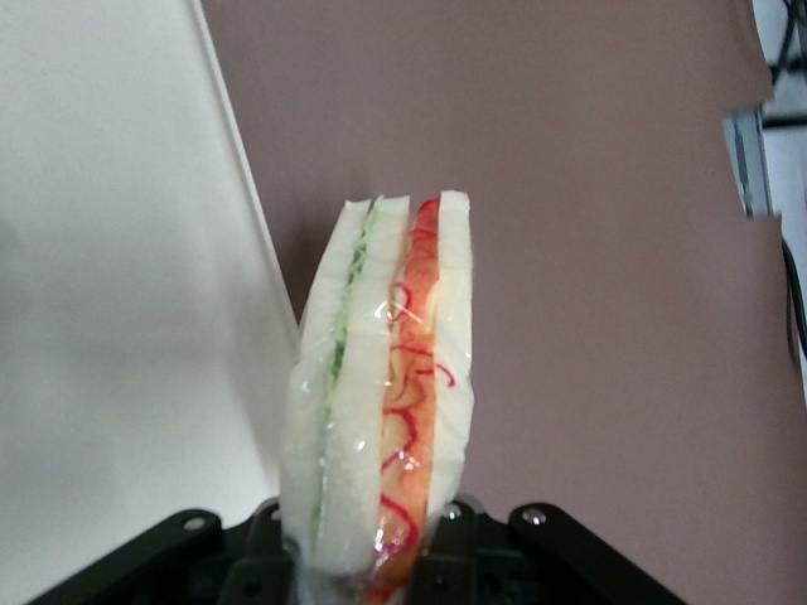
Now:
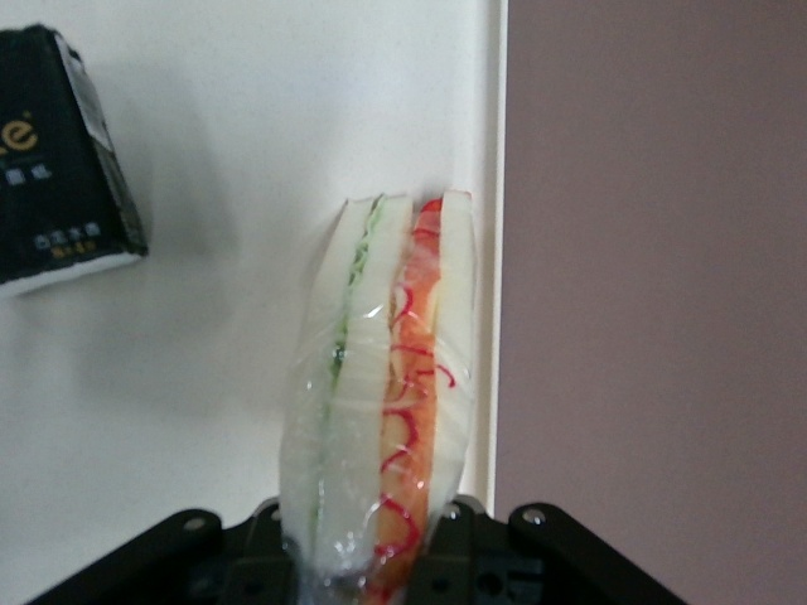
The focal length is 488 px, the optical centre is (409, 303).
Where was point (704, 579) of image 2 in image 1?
[529, 403]
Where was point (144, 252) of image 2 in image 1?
out of view
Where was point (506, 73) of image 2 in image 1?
[218, 32]
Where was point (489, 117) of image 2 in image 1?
[212, 74]
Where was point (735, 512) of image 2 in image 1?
[541, 343]
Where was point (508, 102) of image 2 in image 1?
[228, 57]
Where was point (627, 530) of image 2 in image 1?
hidden
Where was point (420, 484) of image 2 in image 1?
moved
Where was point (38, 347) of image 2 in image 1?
out of view
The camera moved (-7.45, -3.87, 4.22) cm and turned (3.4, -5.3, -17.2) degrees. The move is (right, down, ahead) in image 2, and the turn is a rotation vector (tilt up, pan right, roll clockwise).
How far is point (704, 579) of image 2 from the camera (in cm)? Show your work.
Match in image 1: (529, 403)
Lens distortion: small
Corrected for the turn = (529, 403) rotated by (-3.4, 5.3, 17.2) degrees = (539, 475)
Parallax in x = 539 − 704 = -165 px
Pixels from centre = 539 − 409 = 130 px
Depth = (focal length × move right − pixels from centre × move ahead) / parallax = (488 × (-7.45) − 130 × 4.22) / (-165) = (-3635.6 − 548.6) / (-165) = -4184.2 / (-165) = 25.4 cm
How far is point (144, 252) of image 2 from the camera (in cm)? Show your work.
Match in image 1: out of view, so can't triangulate
Depth by eye ≈ 17.0 cm
